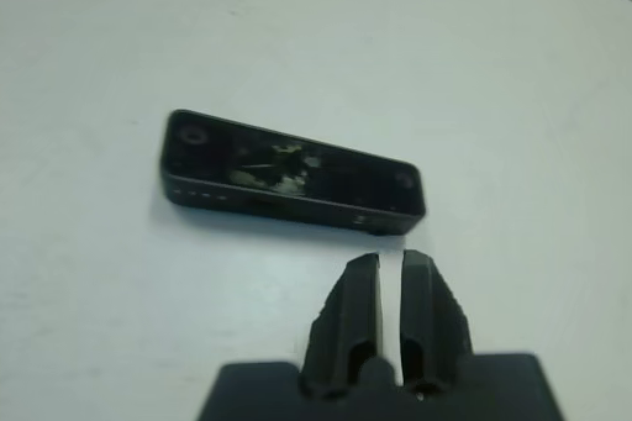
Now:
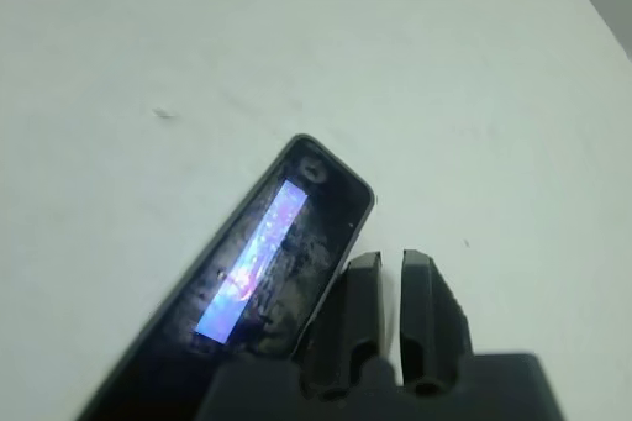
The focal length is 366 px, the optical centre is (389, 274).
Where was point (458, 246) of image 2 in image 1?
[358, 41]
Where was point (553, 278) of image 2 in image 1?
[454, 63]
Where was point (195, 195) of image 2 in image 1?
[158, 16]
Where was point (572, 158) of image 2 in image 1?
out of view
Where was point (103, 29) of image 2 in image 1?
out of view
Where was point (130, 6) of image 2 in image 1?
out of view
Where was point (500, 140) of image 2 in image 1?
out of view
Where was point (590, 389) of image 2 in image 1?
[508, 130]
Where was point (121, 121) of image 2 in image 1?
out of view
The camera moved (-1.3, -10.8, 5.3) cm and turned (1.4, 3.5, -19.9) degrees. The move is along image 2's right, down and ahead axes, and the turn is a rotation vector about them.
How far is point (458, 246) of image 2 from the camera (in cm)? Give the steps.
In image 1: (358, 41)
Lens distortion: small
With the camera's turn undone = (358, 41) rotated by (-1.4, -3.5, 19.9) degrees = (415, 53)
Parallax in y = 53 - 246 = -193 px
Pixels from centre = 53 - 274 = -221 px
Depth = (focal length × move down - pixels from centre × move ahead) / parallax = (366 × (-10.8) - (-221) × 5.3) / (-193) = (-3952.8 - (-1171.3)) / (-193) = -2781.5 / (-193) = 14.4 cm
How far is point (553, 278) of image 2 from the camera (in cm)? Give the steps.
In image 1: (454, 63)
Lens distortion: small
With the camera's turn undone = (454, 63) rotated by (-1.4, -3.5, 19.9) degrees = (495, 107)
Parallax in y = 107 - 278 = -171 px
Pixels from centre = 107 - 274 = -167 px
Depth = (focal length × move down - pixels from centre × move ahead) / parallax = (366 × (-10.8) - (-167) × 5.3) / (-171) = (-3952.8 - (-885.1)) / (-171) = -3067.7 / (-171) = 17.9 cm
